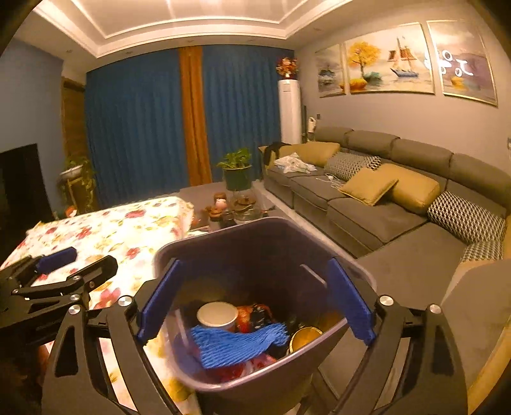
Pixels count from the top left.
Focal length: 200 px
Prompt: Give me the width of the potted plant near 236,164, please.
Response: Best guess: 19.7 centimeters.

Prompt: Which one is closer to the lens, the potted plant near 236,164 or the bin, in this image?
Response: The closer one is the bin.

